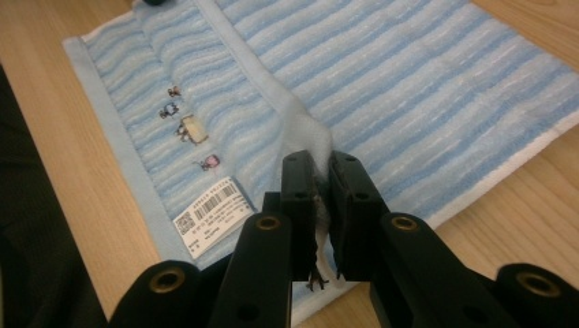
Work out how much farther the white barcode label at pixel (212, 205) lies from the camera than point (352, 219) does. I need it in mm.
94

Depth estimate for point (462, 47), please. I need it in mm.
203

I want to know how far the white barcode label at pixel (212, 205) is from point (59, 52). I need it in mm.
185

Give me the range from the camera to point (138, 25). I need it in mm.
236

Tell me the distance from the camera to point (396, 304). I need it in mm.
64

Tell me the distance from the camera to point (424, 204). I need it in mm.
162

How far is point (59, 52) from me, looking through this camera, in mm?
231

How far does point (130, 201) lie from the point of view of this shot, in mm?
177

